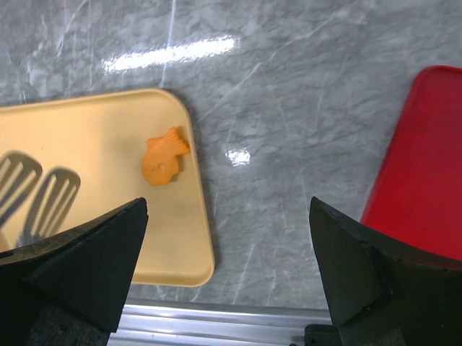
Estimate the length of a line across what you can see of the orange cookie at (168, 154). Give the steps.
Actual size ≈ 5.3 cm
Edge pixels: (141, 172), (186, 143)
Size in pixels = √((186 - 141)² + (172 - 143)²) = 54 px
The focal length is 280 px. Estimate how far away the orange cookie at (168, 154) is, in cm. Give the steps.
Depth = focal length · actual size / size in pixels = 280 · 5.3 / 54 = 27.5 cm
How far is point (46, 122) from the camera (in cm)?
30.3
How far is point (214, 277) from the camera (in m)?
0.330
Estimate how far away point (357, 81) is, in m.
0.229
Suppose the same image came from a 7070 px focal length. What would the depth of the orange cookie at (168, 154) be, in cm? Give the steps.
Depth = focal length · actual size / size in pixels = 7070 · 5.3 / 54 = 693.9 cm
